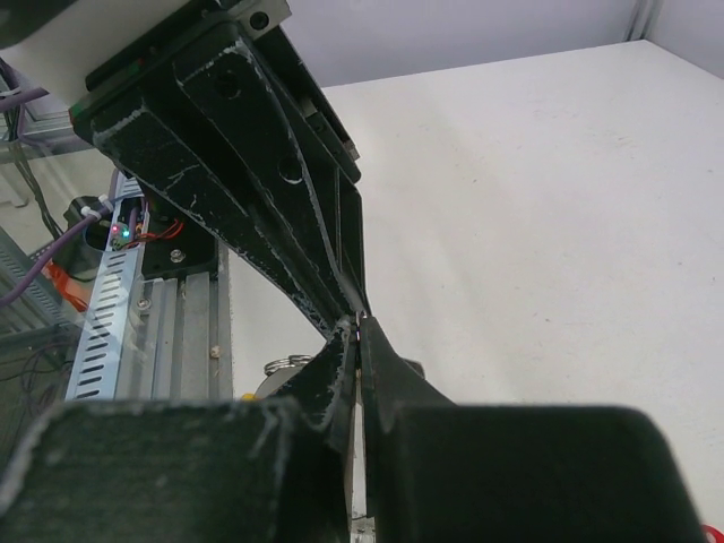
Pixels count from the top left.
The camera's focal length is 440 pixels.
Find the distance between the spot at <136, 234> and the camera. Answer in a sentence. The distance from the camera to the spot at <136, 234> is 0.463 m.
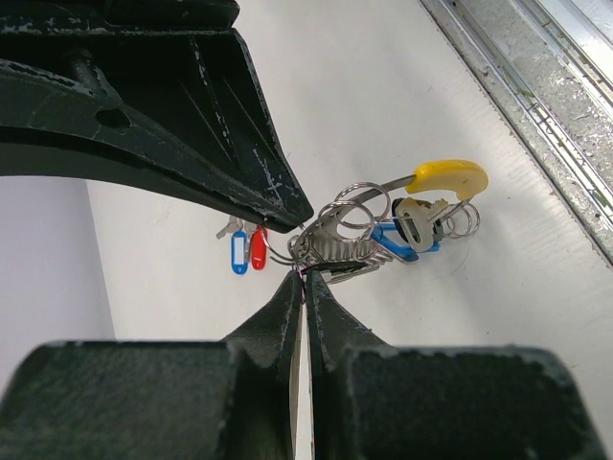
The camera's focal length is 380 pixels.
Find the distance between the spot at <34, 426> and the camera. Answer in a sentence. The distance from the camera to the spot at <34, 426> is 0.030 m.
